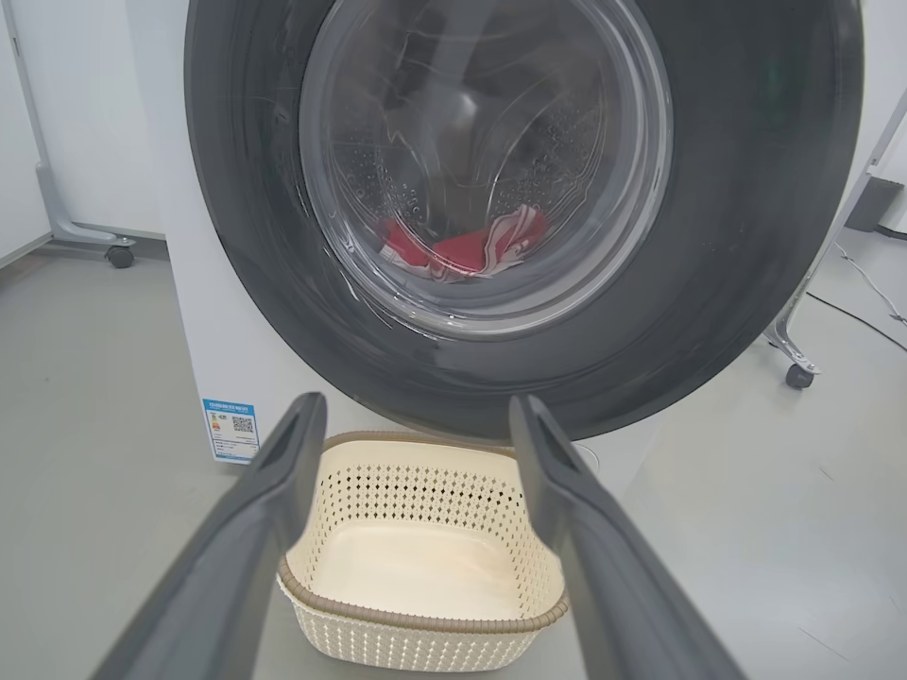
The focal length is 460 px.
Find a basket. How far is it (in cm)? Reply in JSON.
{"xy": [419, 569], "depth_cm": 53.0}
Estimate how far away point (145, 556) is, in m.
0.504
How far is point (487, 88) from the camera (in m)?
0.405
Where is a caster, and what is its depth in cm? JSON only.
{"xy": [121, 258], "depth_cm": 96.4}
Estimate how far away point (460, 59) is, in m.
0.390
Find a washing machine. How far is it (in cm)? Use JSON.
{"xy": [499, 192], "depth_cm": 46.2}
